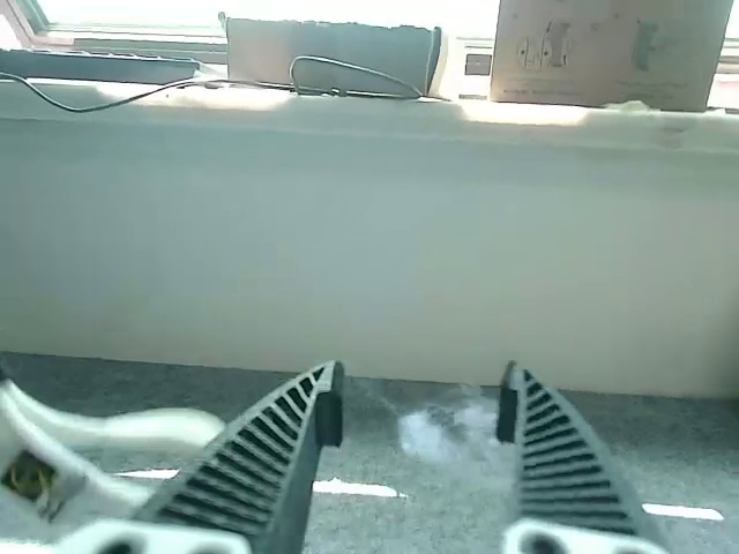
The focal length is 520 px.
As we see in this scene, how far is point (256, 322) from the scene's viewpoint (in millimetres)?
519

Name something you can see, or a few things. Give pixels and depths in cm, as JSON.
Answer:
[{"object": "box", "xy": [606, 52], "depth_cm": 41.2}, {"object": "pale wall", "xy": [370, 231], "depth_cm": 47.6}]

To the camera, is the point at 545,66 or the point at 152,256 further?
the point at 152,256

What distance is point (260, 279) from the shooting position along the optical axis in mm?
502

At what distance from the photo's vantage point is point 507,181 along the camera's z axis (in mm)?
449

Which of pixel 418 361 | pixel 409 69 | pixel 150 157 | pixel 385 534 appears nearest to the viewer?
pixel 385 534

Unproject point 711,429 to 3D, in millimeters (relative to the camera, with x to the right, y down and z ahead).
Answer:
(288, 133, 456)

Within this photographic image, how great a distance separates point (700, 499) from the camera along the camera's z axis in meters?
0.372

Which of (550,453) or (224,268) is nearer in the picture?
(550,453)

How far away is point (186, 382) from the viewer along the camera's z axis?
50.7 centimetres

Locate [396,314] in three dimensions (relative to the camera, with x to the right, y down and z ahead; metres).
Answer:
(0.013, 0.036, 0.503)

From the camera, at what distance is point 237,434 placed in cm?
10.4

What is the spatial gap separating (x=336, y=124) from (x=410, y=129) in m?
0.058

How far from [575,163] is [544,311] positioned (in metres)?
0.138

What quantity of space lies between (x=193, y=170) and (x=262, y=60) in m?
0.115

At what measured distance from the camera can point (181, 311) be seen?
0.521 m

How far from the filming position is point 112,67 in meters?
0.426
